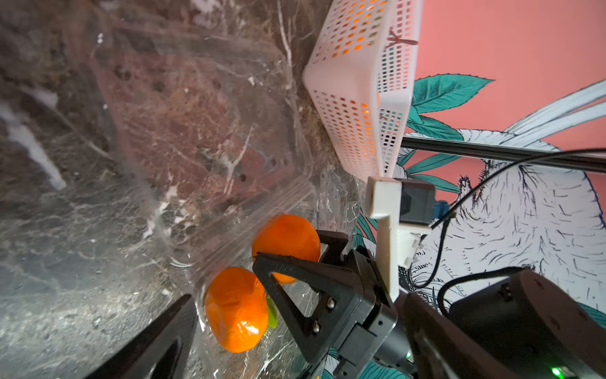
Along the tool axis, the white perforated basket at <361, 98> sits beyond the tool tip by 7.2 in.
To bring the tool in line with the white perforated basket at <361, 98>, nudge it right.
In tool coordinates, the vertical delta from the gripper's pointing axis to the white perforated basket at <361, 98> is 2.4 in up.
